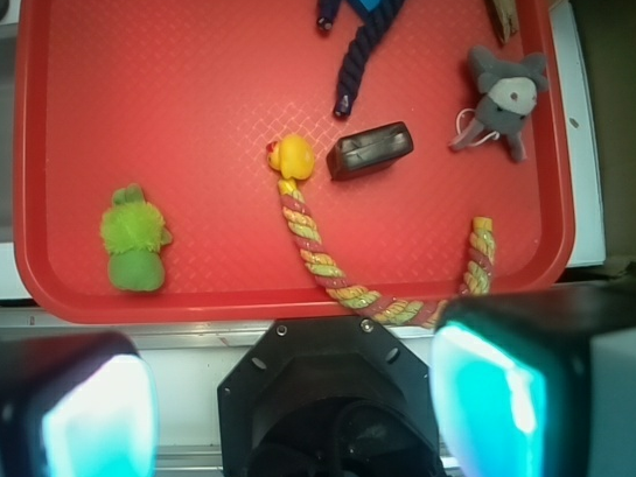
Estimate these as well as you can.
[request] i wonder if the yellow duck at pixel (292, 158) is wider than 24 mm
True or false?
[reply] True.
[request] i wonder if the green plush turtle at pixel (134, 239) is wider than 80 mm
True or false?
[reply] False.
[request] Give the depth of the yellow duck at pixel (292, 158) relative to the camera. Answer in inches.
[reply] 10.8 in from the camera.
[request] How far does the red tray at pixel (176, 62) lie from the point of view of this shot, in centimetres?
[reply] Approximately 29.4 cm.
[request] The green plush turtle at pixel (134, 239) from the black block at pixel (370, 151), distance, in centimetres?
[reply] That's roughly 16.8 cm.
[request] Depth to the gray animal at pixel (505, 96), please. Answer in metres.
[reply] Roughly 0.260 m from the viewpoint.
